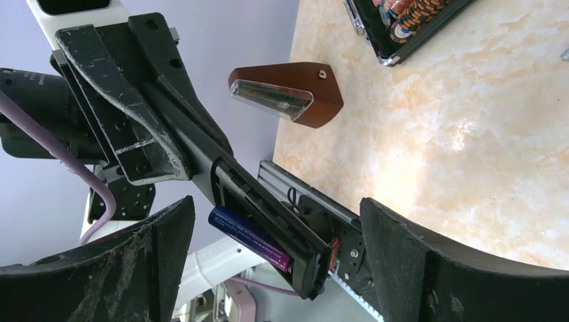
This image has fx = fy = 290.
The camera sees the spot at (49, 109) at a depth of 22.8 cm.
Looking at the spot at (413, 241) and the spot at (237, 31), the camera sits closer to the spot at (413, 241).
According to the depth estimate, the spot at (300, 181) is 67.1 cm from the camera.
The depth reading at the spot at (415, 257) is 8.8 cm.
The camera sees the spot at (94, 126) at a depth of 19.1 cm.
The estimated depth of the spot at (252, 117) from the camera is 75.7 cm.
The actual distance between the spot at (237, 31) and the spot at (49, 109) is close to 52.1 cm.
